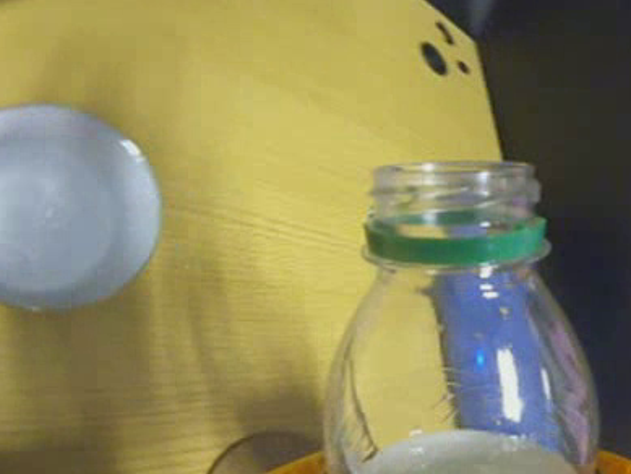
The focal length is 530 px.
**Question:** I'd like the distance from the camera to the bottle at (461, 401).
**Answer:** ~8.7 cm.

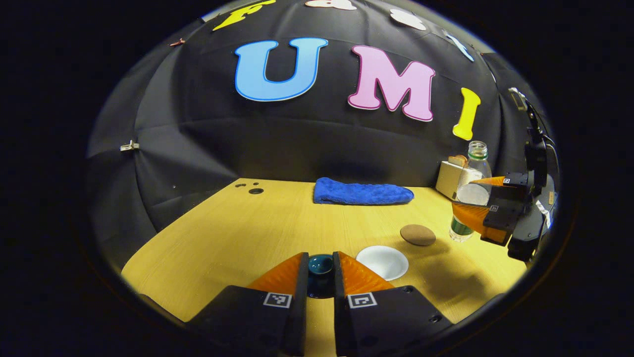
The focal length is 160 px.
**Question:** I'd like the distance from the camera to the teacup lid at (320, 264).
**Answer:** ~12.0 cm.

